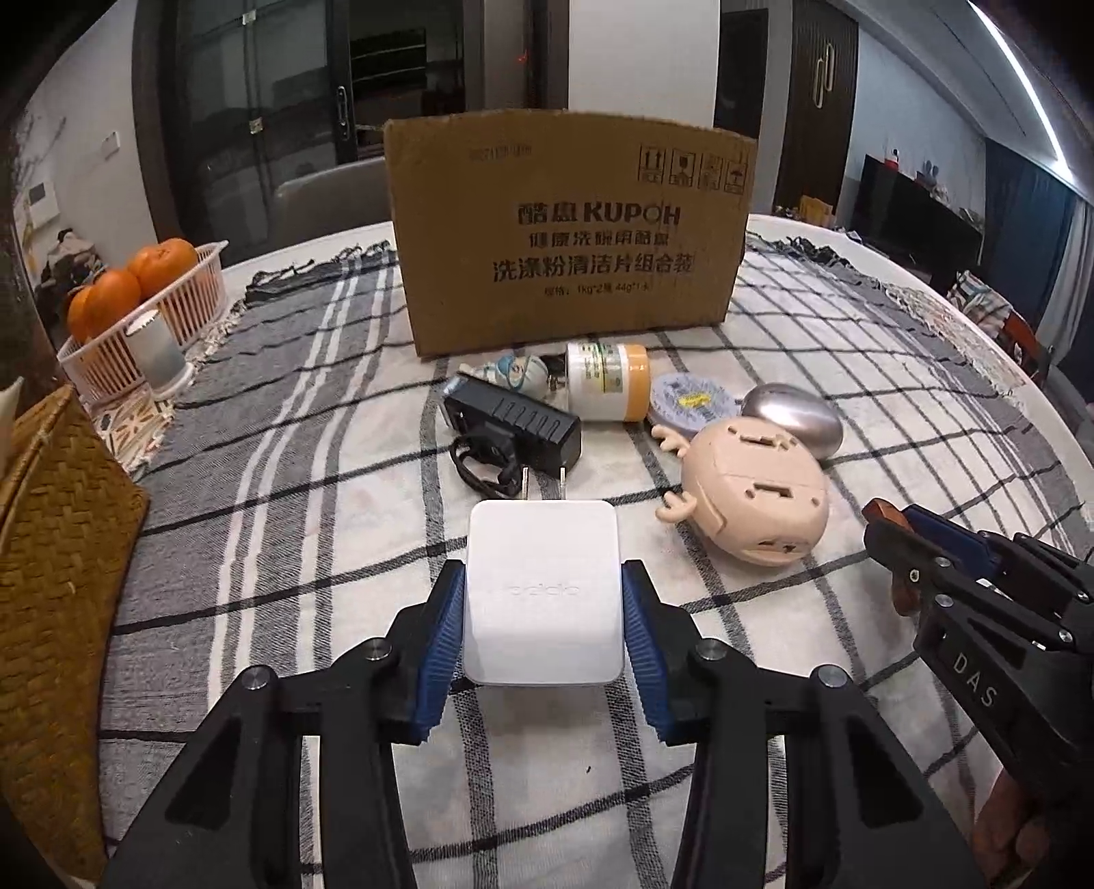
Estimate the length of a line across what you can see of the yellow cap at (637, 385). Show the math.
True size ≈ 3.8 cm
Opposite edges: (637, 345), (637, 421)
Apparent size = 421 − 345 = 76 px
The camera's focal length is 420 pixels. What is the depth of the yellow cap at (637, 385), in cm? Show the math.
Distance = focal length × true size / apparent size = 420 × 3.8 / 76 = 21.0 cm
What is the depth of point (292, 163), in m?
1.02
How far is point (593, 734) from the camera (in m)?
0.12
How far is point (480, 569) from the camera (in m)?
0.11
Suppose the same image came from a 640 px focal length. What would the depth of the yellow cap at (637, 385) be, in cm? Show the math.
Distance = focal length × true size / apparent size = 640 × 3.8 / 76 = 32.0 cm
